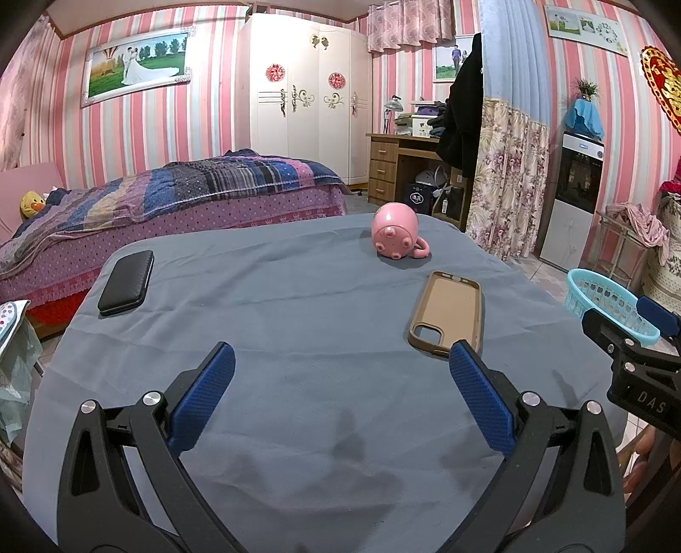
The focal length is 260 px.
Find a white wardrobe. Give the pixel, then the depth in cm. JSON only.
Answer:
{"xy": [304, 98], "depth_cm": 236.9}

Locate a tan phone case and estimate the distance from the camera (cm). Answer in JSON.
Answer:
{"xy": [448, 312], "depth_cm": 28.9}

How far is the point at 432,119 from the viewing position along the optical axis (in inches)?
73.62

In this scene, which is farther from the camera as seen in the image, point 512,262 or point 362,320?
point 512,262

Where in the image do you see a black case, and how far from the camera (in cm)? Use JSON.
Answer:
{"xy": [127, 282], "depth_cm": 29.9}

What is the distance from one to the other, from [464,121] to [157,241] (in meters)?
1.827

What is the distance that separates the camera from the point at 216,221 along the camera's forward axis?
42.52 inches

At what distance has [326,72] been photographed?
7.685 ft

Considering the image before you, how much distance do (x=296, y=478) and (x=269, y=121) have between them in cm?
278.3

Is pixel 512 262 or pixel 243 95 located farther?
pixel 243 95

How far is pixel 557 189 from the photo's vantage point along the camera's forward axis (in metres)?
1.361

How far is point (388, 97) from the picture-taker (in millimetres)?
2671

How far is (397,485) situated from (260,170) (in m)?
1.314

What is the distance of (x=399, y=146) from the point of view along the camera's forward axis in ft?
7.277

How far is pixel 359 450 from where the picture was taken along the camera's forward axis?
153 mm

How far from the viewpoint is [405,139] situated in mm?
2171

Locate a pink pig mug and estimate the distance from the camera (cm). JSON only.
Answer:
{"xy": [395, 231], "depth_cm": 38.4}

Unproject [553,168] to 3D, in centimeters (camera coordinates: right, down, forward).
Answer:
(166.5, -79.8, 143.8)

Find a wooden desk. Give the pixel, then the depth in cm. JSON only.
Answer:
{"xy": [400, 168], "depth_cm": 231.7}

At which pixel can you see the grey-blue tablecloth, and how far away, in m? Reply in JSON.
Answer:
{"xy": [277, 323], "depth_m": 0.271}

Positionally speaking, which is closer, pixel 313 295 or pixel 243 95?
pixel 313 295

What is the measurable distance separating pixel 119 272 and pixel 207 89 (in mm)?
2998

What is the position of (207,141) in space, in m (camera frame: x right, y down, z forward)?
(-1.529, -1.484, 2.496)
